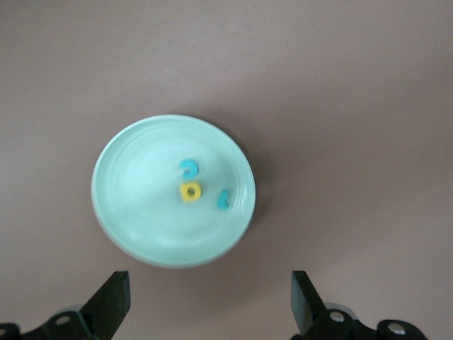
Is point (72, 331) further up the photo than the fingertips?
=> No.
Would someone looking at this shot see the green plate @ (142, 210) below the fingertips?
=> No.
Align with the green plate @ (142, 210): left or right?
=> Left.
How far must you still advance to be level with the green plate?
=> 19.4cm.
